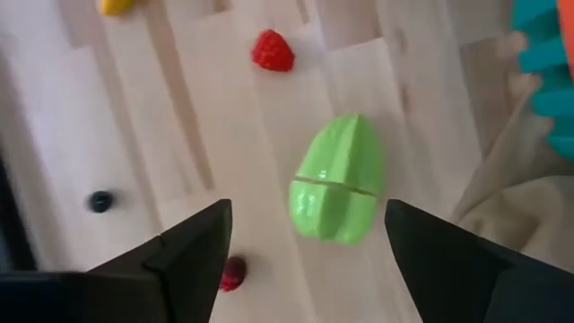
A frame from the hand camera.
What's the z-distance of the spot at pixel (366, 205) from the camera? About 6.2 inches
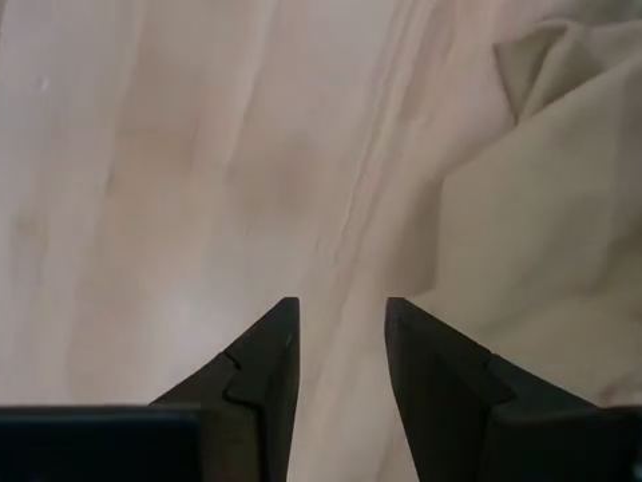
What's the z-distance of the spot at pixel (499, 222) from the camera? About 6.8 inches
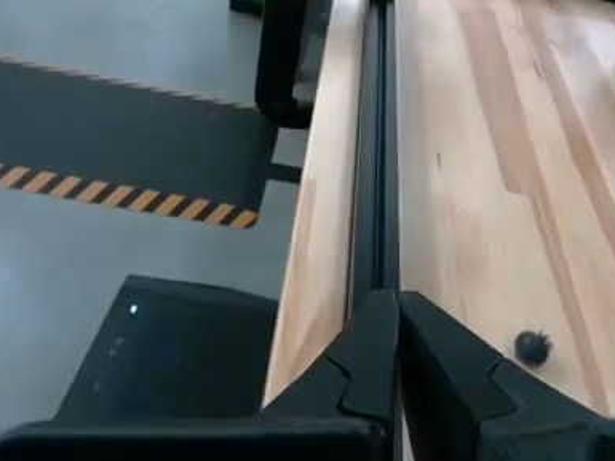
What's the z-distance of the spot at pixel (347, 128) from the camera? About 11.6 inches
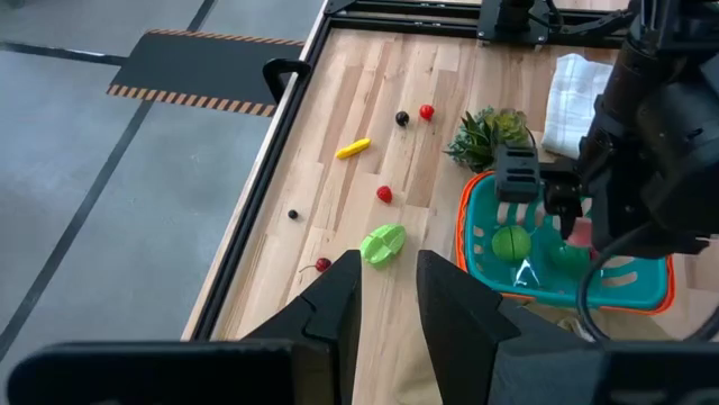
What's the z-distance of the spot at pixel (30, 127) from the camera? About 77.9 inches
